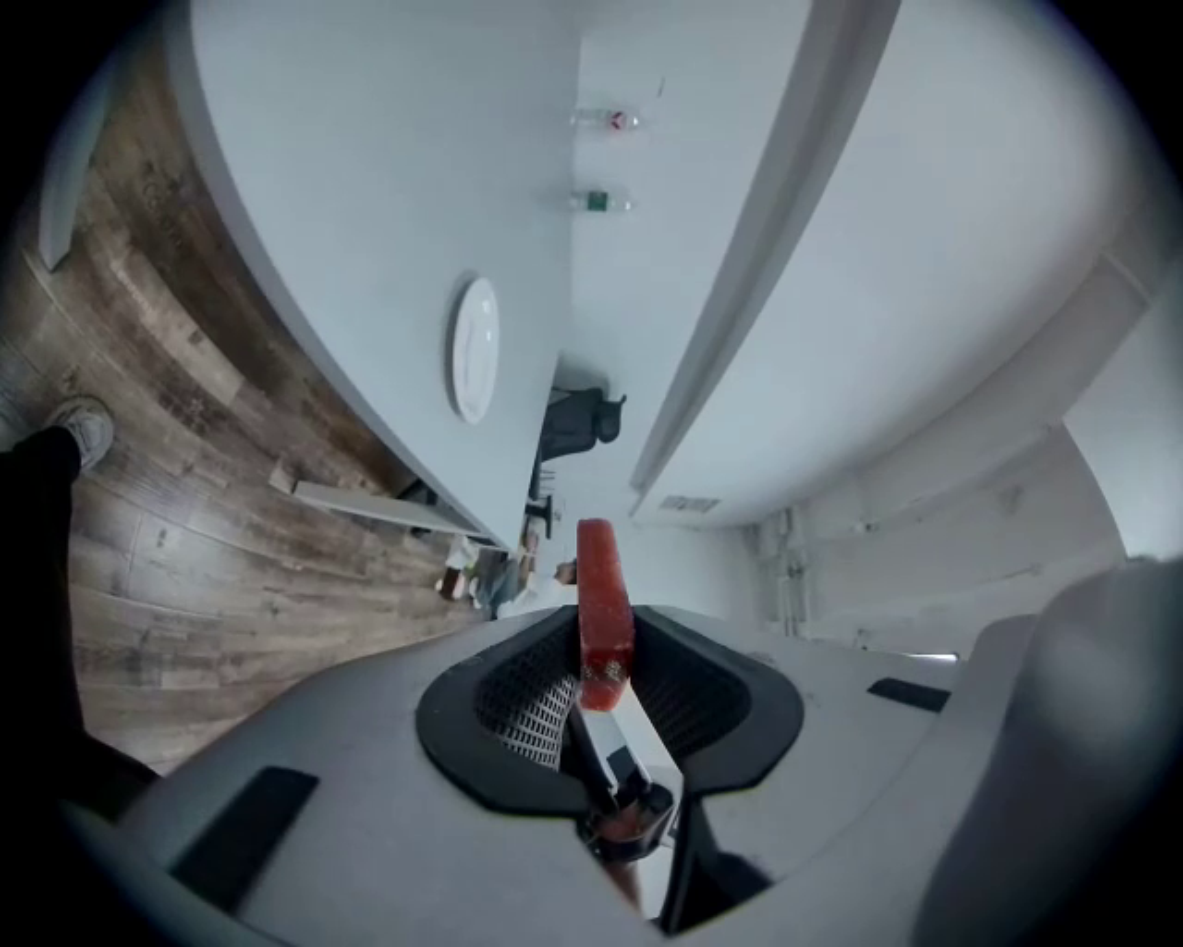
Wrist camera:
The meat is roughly 1.9 cm across.
